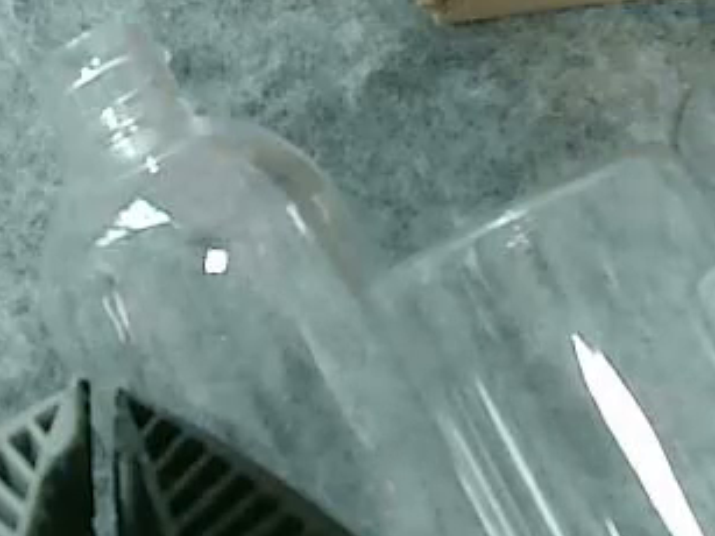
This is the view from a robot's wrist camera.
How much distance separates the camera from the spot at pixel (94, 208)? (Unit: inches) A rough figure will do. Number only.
7
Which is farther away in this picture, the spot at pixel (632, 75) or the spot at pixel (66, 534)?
spot at pixel (632, 75)
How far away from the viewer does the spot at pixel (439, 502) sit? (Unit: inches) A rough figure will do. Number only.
6
